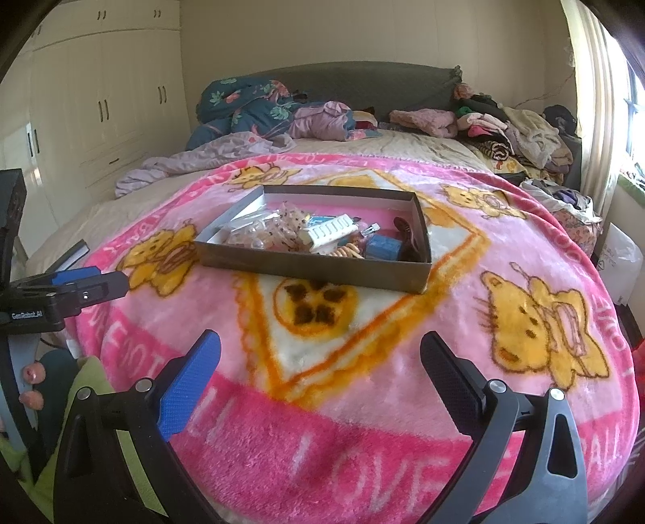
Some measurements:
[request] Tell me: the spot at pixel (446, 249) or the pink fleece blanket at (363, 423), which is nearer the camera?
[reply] pink fleece blanket at (363, 423)
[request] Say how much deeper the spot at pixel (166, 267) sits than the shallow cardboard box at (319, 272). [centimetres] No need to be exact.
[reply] 5
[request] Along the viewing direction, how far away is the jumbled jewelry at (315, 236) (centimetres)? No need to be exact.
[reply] 28
